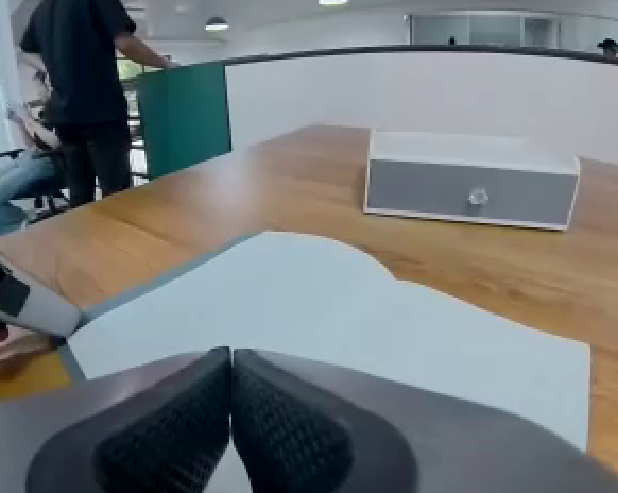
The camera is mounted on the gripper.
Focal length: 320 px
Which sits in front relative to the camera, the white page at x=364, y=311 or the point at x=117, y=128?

the white page at x=364, y=311

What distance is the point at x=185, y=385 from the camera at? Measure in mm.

84 mm

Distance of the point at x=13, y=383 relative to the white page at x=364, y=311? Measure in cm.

24.0 cm

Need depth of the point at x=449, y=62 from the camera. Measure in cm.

73.1 cm

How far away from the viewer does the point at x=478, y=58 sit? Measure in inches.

27.3 in

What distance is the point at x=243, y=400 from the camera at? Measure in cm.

9.9 cm

